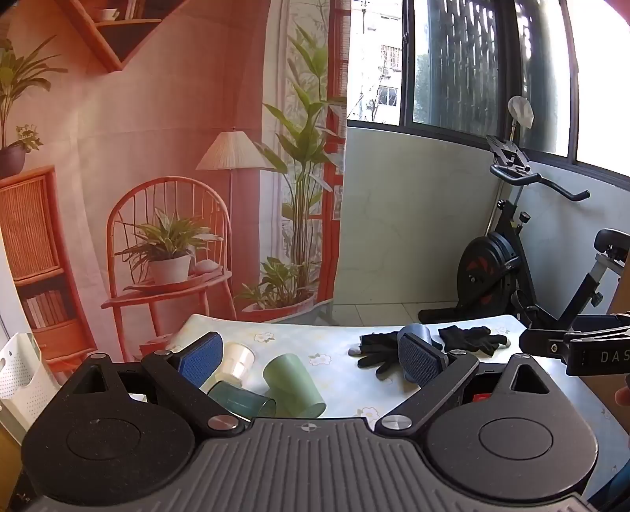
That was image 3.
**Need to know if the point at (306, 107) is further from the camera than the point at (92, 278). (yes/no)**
Yes.

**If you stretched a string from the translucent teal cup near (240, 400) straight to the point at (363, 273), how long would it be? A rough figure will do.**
Straight-line distance, the translucent teal cup near (240, 400) to the point at (363, 273): 123 centimetres.

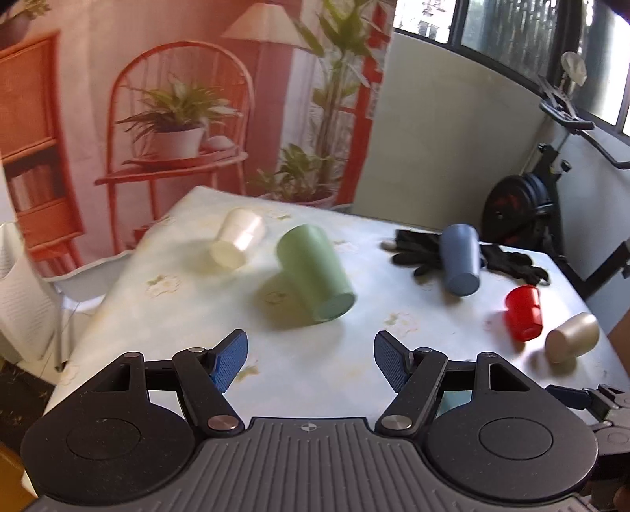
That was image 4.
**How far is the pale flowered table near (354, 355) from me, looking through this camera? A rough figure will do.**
The depth at the pale flowered table near (354, 355) is 30 centimetres.

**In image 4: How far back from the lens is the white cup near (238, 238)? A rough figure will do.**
The white cup near (238, 238) is at a depth of 35 centimetres.

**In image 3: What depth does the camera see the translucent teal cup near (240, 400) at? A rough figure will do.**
The distance from the camera to the translucent teal cup near (240, 400) is 39 centimetres.

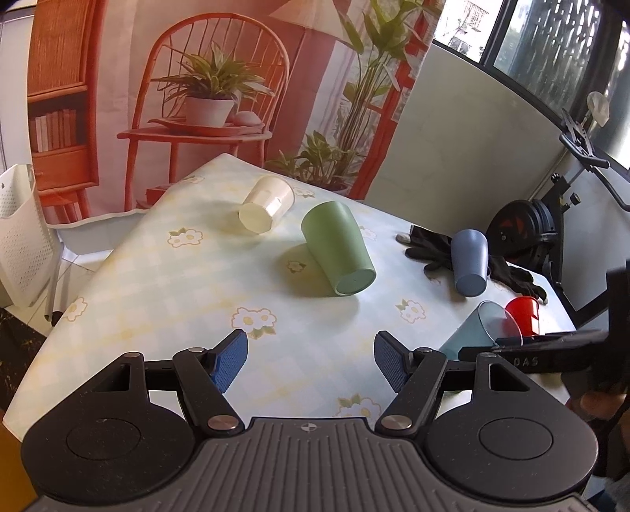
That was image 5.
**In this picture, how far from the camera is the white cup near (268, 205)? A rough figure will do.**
The depth of the white cup near (268, 205) is 35 centimetres.

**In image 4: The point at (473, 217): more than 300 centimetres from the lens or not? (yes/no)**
No.

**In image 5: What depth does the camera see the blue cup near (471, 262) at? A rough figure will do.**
The blue cup near (471, 262) is at a depth of 40 centimetres.

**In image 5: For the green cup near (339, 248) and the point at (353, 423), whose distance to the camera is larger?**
Ranking the green cup near (339, 248) and the point at (353, 423) by depth, the farther comes out as the green cup near (339, 248).

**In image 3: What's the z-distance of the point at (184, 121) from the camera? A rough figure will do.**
Seen from the camera, the point at (184, 121) lies at a depth of 68 centimetres.

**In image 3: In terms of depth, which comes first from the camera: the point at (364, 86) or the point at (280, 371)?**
In the comparison between the point at (364, 86) and the point at (280, 371), the closer to the camera is the point at (280, 371).

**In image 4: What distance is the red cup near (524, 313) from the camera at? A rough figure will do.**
The red cup near (524, 313) is at a depth of 33 centimetres.

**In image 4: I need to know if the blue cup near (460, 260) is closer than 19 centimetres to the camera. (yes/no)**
No.

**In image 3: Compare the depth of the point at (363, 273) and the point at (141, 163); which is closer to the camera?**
The point at (363, 273) and the point at (141, 163) differ in depth, and the closer of them is the point at (141, 163).

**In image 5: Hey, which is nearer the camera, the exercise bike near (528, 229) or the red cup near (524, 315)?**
Weighing the exercise bike near (528, 229) against the red cup near (524, 315) for camera distance, the nearer is the red cup.

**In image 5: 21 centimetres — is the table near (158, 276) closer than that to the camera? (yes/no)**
No.

